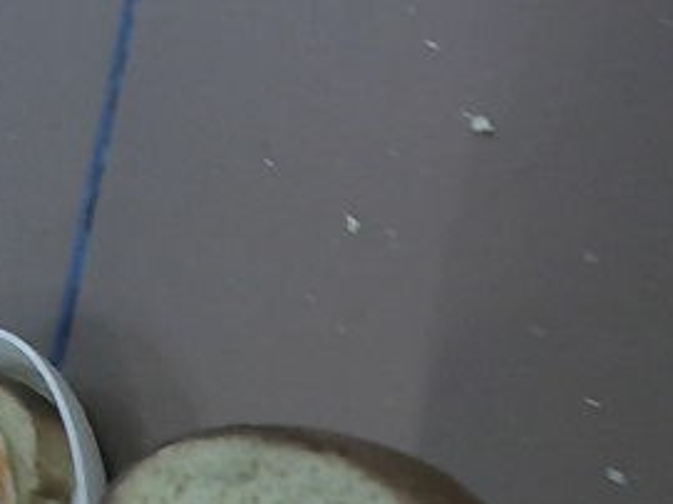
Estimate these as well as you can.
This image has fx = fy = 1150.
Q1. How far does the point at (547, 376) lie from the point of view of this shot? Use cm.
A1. 32.2 cm.

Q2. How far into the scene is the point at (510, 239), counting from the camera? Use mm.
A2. 342 mm.

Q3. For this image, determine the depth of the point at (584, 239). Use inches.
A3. 12.8 in.

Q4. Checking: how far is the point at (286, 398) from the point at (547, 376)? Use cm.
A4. 10.5 cm.

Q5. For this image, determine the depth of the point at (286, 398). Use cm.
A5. 39.1 cm.

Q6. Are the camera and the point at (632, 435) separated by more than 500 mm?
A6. Nope.

